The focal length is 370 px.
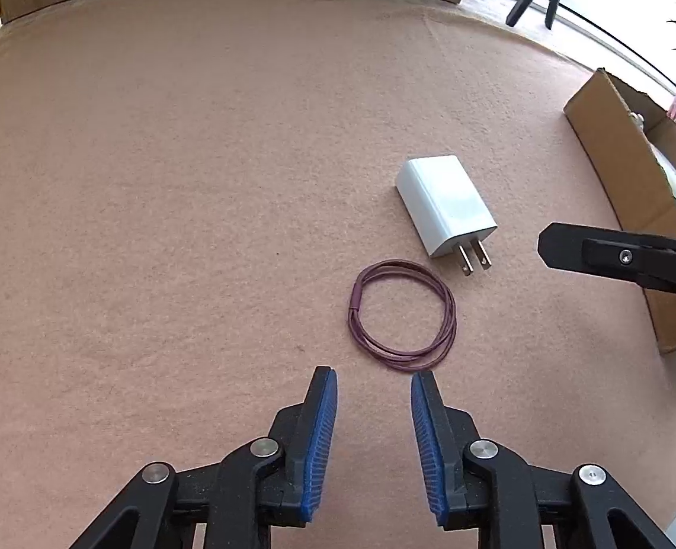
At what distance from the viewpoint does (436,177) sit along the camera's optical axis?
0.173 meters

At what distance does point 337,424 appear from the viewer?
0.451 feet

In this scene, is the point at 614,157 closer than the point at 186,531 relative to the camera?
No

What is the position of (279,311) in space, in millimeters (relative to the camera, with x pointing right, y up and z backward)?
(-25, -15, -151)

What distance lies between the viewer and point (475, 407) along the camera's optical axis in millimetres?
151

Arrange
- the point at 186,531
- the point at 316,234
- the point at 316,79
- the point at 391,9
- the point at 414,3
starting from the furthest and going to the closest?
the point at 414,3 → the point at 391,9 → the point at 316,79 → the point at 316,234 → the point at 186,531

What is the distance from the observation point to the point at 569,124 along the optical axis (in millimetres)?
275

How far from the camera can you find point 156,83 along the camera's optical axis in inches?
7.35

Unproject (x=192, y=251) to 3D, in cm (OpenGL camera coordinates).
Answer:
(-6.4, 1.0, -15.2)

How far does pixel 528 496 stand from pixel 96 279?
0.172 metres

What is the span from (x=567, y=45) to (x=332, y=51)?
1.471 feet

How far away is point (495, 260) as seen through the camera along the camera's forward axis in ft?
0.613

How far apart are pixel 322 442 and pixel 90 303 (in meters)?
0.117

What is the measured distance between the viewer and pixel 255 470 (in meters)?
0.070

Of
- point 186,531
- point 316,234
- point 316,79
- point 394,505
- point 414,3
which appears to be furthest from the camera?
point 414,3

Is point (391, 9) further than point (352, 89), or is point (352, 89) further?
point (391, 9)

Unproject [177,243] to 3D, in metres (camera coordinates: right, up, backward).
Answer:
(-0.072, 0.014, -0.152)

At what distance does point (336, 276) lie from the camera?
0.533 feet

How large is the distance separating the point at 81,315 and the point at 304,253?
10.6 centimetres

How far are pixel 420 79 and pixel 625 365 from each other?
251 mm

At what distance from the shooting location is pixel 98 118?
16.8cm
